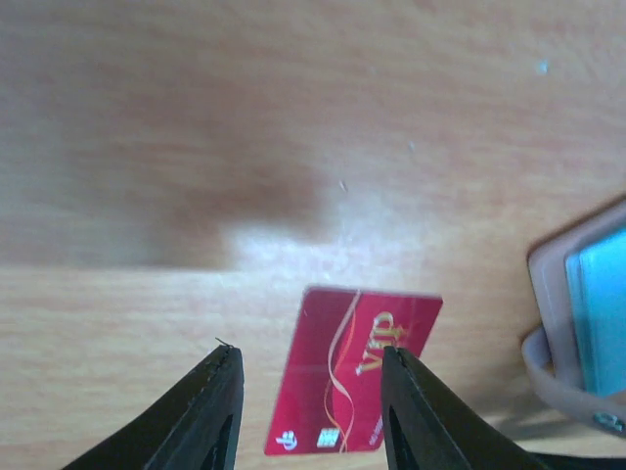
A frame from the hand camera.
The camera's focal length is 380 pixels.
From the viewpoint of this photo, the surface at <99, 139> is 0.096 m away.
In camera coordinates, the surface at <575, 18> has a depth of 0.106 m.
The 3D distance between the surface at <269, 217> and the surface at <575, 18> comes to 0.103 m.
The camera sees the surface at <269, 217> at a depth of 0.114 m.
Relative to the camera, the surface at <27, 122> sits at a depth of 0.091 m.
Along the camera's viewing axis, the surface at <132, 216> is 0.106 m out.
